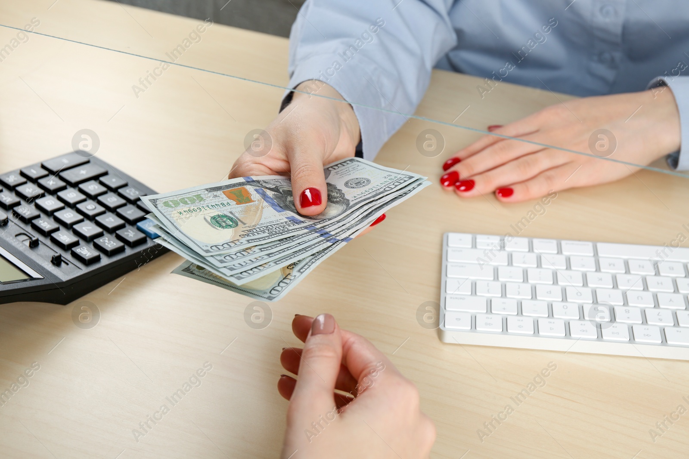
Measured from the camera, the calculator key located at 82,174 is 39.2 cm away.
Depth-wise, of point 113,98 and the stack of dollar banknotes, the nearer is the stack of dollar banknotes.
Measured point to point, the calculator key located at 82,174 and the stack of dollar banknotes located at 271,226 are 11.2 cm apart.
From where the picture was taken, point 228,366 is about 33.5 cm away.
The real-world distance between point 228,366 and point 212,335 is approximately 2.1 cm.
